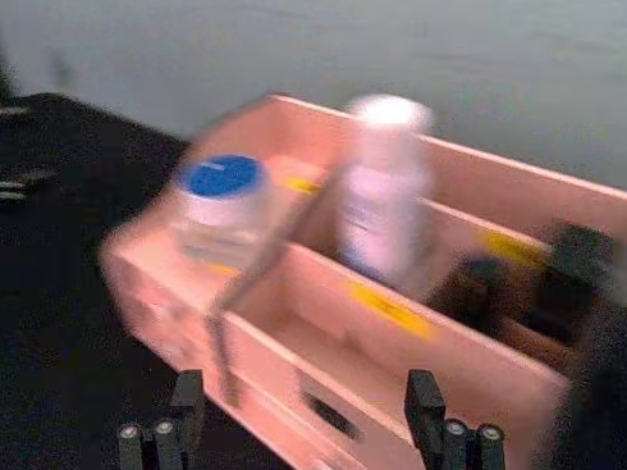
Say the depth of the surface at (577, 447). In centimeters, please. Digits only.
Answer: 30.7
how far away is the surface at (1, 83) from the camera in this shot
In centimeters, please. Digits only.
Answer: 91.1
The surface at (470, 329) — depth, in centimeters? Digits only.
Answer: 24.9
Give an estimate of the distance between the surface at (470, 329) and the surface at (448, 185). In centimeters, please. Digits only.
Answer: 12.6
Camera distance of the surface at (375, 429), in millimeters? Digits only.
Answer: 233
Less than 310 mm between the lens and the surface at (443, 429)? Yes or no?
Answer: yes
